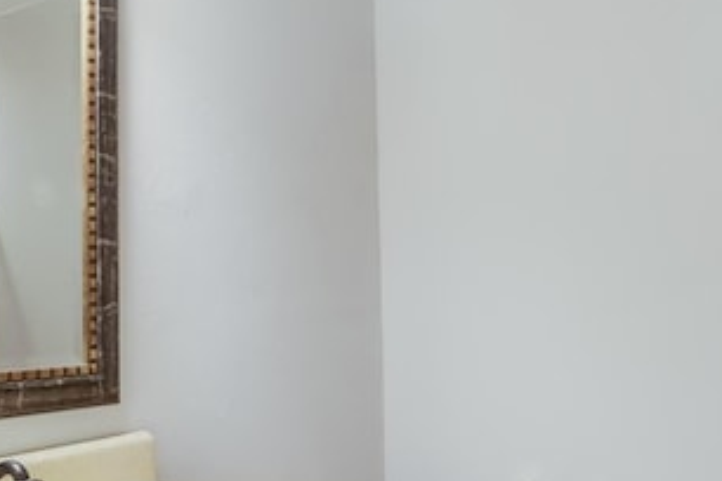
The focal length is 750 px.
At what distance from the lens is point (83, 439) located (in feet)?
4.10

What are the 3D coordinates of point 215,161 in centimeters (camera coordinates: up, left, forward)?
(16, 30, 157)

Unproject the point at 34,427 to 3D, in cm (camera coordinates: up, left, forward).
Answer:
(-30, 53, 119)

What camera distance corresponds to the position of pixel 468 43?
1.90 m

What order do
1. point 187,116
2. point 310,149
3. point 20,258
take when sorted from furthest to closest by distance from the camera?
point 310,149
point 187,116
point 20,258

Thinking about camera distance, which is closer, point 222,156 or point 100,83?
point 100,83

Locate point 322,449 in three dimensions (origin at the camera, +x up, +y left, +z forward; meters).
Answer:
(-0.50, 0.09, 1.76)

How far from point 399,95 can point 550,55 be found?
416 mm

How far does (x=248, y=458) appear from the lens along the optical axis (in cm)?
157

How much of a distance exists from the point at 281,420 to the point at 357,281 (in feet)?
1.42

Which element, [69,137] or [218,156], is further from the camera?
[218,156]

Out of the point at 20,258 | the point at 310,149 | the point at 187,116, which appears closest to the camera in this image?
the point at 20,258

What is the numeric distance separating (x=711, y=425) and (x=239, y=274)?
3.36 ft

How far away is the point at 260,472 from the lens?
5.24 feet

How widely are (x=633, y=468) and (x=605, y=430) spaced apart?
10 cm

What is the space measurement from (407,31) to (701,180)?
85cm

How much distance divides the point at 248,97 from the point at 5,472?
3.12 feet

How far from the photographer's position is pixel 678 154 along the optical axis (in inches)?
62.5

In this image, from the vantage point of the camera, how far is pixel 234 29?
5.38 feet

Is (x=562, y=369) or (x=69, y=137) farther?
(x=562, y=369)

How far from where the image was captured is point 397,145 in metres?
2.01

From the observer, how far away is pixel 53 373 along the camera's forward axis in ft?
3.99

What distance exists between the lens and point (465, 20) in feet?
6.28
